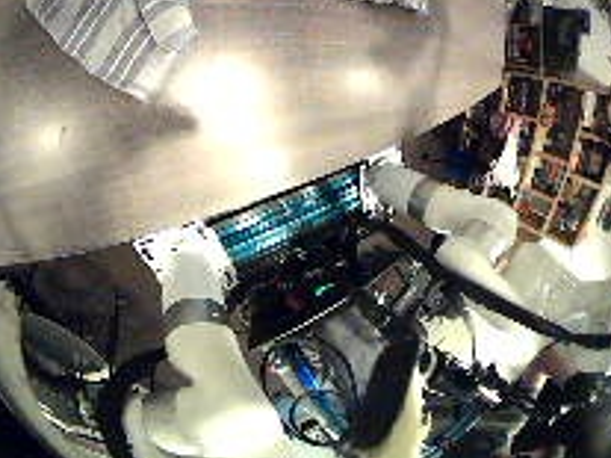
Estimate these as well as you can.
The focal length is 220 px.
When the spot at pixel (157, 291) and the spot at pixel (290, 229) are compared by camera distance, the farther is the spot at pixel (157, 291).
Measured in 3D, the distance from the spot at pixel (134, 155) to the spot at pixel (157, 291) is 1.353 m.
Along the camera's viewing axis, the spot at pixel (149, 205) is 0.238 m out.
In this photo, of the spot at pixel (184, 234) and the spot at pixel (134, 155), the one closer to the camera is the spot at pixel (134, 155).
Between the spot at pixel (329, 93) and the spot at pixel (243, 72), the nearer to the camera turns out to be the spot at pixel (243, 72).
In the real scene, the spot at pixel (149, 205) and the spot at pixel (184, 234) are separated by 0.128 m, point to point.
Taking depth into account, the spot at pixel (329, 93) and the spot at pixel (243, 72) are 0.119 m apart.
